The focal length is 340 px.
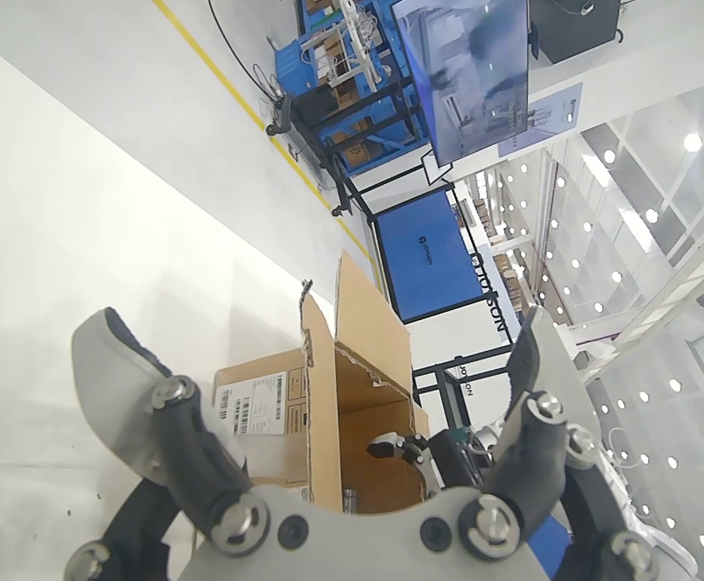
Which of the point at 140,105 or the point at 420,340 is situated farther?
the point at 420,340

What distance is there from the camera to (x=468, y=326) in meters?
3.250

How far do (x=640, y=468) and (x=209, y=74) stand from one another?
7564mm

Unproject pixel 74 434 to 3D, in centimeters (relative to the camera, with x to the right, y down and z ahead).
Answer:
(-21.9, 11.3, 25.6)

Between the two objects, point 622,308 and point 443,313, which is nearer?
point 443,313

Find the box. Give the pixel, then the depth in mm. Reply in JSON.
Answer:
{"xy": [365, 348], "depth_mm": 414}

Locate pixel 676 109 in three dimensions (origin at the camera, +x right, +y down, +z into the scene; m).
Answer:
(3.691, -2.072, 3.432)

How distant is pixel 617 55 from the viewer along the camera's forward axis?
272.2 centimetres

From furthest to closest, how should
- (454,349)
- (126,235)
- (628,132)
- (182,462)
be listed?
(628,132) > (454,349) > (126,235) > (182,462)

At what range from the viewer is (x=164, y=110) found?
4.793 ft

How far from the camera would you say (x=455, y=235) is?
367.9 centimetres

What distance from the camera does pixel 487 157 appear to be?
3523mm

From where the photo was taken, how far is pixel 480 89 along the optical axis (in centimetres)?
240.9

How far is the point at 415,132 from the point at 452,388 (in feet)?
8.957

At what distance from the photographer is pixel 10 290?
9.88 inches

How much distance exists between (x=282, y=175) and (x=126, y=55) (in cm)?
110.7

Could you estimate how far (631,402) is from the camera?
5.272 m

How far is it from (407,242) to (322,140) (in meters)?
1.551
